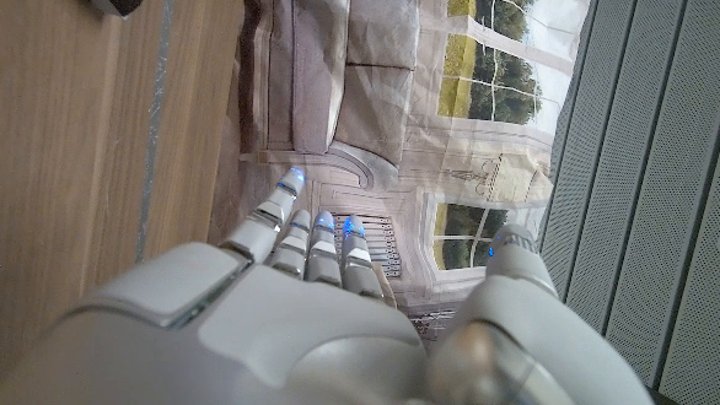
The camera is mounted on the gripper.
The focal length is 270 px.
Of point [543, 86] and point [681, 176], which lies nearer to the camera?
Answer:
Point [543, 86]
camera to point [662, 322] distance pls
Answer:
102.2 cm
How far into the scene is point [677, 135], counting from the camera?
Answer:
113.1 cm
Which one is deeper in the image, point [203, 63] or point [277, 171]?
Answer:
Point [277, 171]
